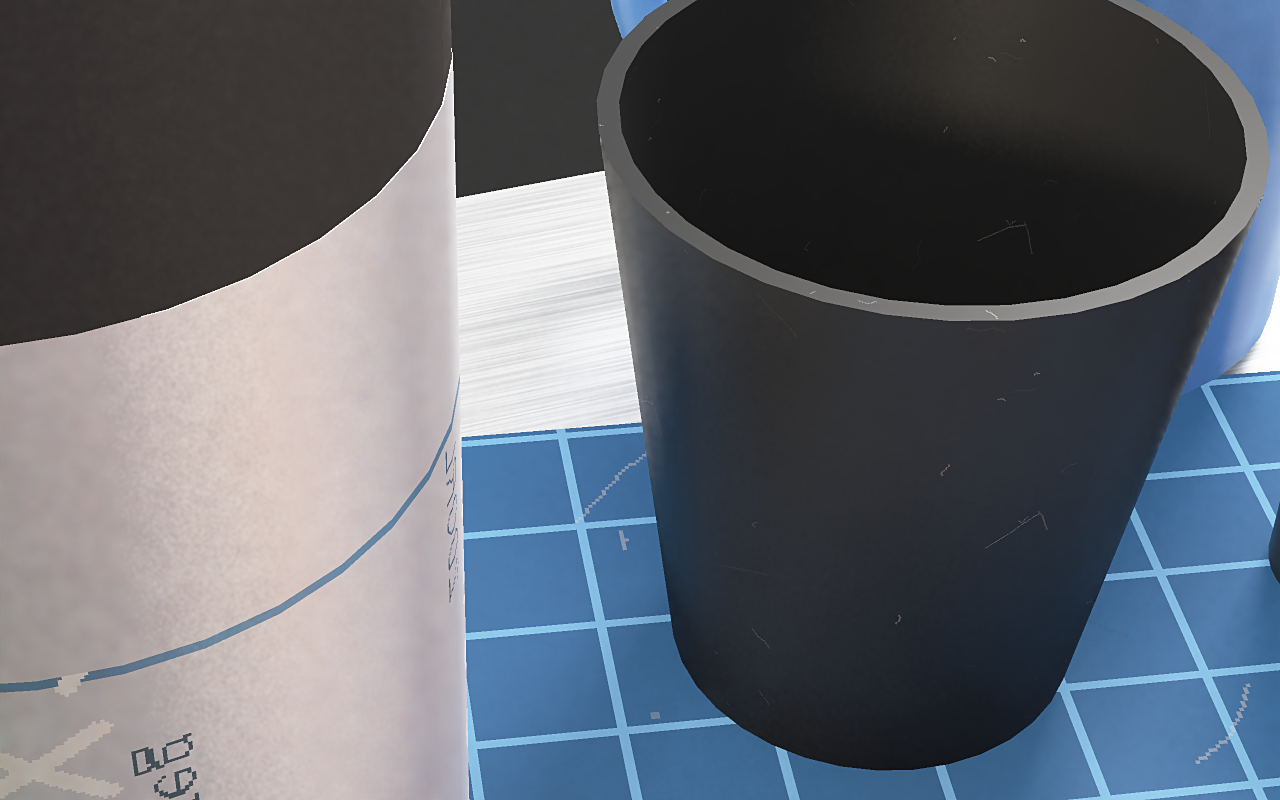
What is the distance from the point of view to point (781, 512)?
34.2 centimetres

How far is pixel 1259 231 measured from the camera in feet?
1.424

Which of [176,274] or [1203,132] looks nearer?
[176,274]

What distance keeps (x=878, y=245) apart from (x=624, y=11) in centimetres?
8.1

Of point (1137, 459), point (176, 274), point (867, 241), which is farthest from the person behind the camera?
point (867, 241)

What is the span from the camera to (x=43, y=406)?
0.683 ft

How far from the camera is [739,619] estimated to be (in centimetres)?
36.5

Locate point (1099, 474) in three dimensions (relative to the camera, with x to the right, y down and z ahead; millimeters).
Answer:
(61, 10, 339)

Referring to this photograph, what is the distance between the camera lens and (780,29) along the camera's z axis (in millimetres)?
375

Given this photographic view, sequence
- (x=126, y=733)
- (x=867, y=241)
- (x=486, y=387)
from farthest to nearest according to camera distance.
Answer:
1. (x=486, y=387)
2. (x=867, y=241)
3. (x=126, y=733)

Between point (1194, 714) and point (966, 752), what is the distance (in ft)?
0.123

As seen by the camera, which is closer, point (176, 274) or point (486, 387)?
point (176, 274)

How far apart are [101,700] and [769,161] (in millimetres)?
180

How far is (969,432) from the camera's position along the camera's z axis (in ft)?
1.058

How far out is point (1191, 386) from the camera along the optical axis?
1.469 feet

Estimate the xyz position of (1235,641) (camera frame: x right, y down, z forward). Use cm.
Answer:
(9.3, 3.8, 40.1)

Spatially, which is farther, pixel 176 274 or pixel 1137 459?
pixel 1137 459

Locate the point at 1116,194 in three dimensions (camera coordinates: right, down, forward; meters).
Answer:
(0.070, -0.030, 0.375)

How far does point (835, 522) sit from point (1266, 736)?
9.0 centimetres

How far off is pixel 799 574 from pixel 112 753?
13.4 cm

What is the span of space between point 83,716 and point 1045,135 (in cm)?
19.8

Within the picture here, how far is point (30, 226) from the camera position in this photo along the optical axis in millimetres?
197

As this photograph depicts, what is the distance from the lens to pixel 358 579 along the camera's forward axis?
243mm
